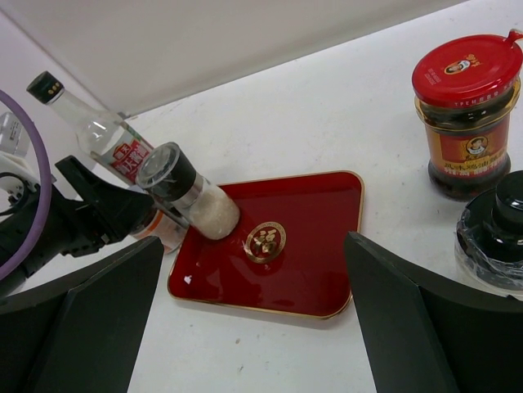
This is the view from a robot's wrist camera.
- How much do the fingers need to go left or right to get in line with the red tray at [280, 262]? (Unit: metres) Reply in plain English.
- Centering the tool tip on the red tray at [280, 262] calls for a sideways translation of 0.026 m to the right.
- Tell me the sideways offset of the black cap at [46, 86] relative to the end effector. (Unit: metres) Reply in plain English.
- Taken left-right from the claw, the black cap at [46, 86] is located 0.230 m to the left.
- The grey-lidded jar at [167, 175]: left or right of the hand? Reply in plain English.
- With respect to the fingers, the grey-lidded jar at [167, 175] is located on the left.
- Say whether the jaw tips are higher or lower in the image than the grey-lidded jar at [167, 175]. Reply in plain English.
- In the image, the jaw tips appear lower than the grey-lidded jar at [167, 175].
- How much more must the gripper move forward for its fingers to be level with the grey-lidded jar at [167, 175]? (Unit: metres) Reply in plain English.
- Moving straight along its axis, the tool tip reaches the level of the grey-lidded jar at [167, 175] after 0.155 m.
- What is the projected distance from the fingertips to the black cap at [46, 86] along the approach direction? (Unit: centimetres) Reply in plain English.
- In the pointing direction, the distance still to close between the jaws and the black cap at [46, 86] is 23.7 cm.
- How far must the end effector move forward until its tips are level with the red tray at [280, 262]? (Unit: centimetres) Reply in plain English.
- The approach depth from the fingertips to the red tray at [280, 262] is about 9.9 cm.
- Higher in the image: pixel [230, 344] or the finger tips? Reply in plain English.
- The finger tips are higher in the image.
